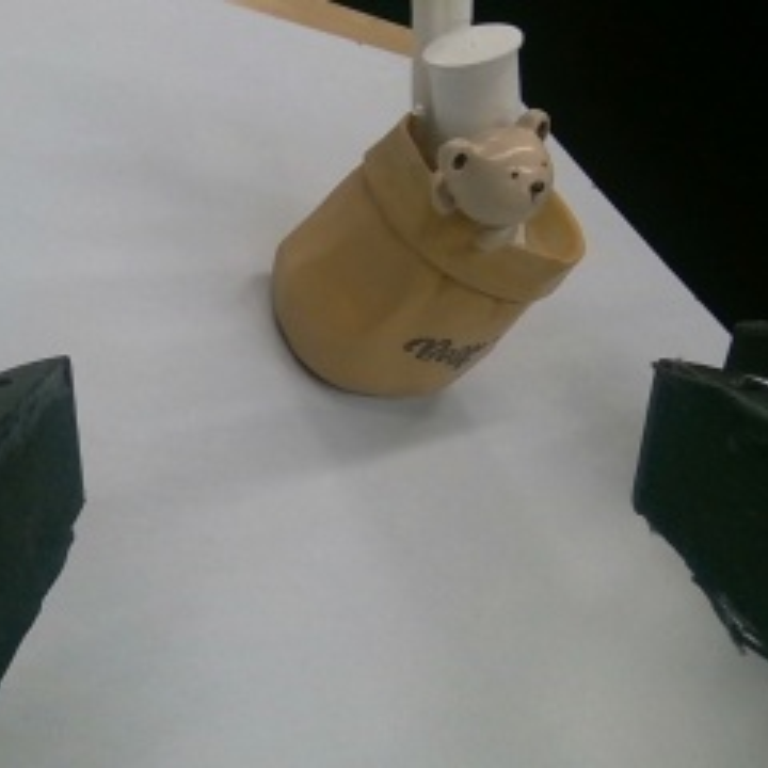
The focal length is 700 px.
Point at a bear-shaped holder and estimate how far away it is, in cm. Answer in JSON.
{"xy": [398, 299], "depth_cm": 21.5}
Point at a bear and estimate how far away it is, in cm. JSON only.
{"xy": [494, 174], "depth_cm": 18.0}
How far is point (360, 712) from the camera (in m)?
0.17
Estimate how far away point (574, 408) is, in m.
0.33
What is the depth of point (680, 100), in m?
1.03
